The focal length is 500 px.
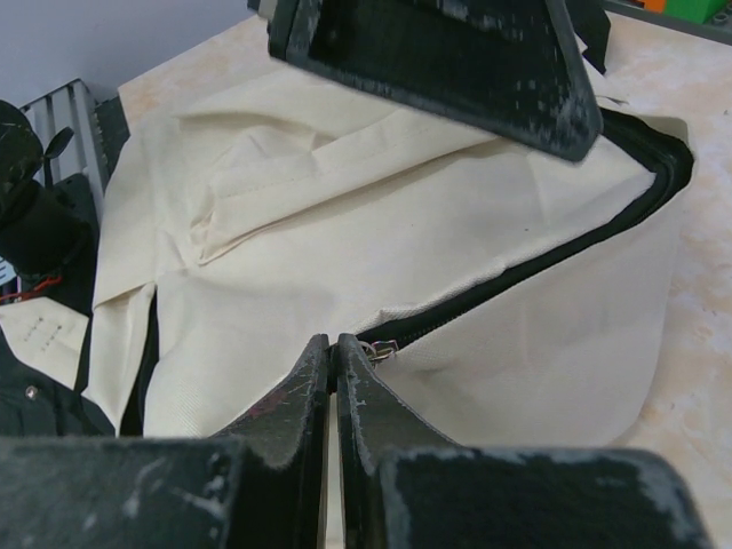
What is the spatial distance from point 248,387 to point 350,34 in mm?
167

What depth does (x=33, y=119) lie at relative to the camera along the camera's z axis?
57.6 centimetres

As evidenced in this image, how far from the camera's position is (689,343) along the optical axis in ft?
0.867

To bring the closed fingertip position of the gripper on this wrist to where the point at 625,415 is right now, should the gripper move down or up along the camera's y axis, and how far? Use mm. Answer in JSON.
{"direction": "down", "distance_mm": 48}

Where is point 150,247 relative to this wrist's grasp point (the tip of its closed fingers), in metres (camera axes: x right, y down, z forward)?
(-0.144, -0.041, 0.198)

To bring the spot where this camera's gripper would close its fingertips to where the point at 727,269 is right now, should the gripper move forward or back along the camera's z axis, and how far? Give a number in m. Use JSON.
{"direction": "forward", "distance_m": 0.133}

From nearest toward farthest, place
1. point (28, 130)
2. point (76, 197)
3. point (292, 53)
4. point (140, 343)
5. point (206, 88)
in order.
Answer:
point (292, 53), point (140, 343), point (28, 130), point (76, 197), point (206, 88)

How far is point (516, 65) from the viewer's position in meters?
0.125

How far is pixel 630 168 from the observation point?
227mm

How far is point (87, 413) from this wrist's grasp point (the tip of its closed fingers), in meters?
0.248

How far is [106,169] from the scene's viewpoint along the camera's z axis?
506 mm

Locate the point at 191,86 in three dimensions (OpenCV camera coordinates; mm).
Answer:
(-191, -206, 534)

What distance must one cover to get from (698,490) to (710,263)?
12.8 cm

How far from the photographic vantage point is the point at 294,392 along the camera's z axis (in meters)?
0.097

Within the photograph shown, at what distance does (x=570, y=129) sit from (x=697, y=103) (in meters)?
0.300

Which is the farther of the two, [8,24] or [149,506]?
[8,24]

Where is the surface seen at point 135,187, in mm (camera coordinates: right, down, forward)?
(-183, -70, 386)

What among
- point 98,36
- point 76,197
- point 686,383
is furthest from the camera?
point 98,36

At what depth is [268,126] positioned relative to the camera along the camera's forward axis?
33.5 cm

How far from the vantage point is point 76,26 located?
57.2 centimetres

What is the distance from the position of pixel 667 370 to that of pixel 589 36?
0.285 m

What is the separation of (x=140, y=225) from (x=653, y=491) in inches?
15.06

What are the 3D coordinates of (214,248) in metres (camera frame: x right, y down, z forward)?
(-0.092, -0.016, 0.298)

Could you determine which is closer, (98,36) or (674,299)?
(674,299)

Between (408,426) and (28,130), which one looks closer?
(408,426)

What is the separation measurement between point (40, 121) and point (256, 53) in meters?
0.275

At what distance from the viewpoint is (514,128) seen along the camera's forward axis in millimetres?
131
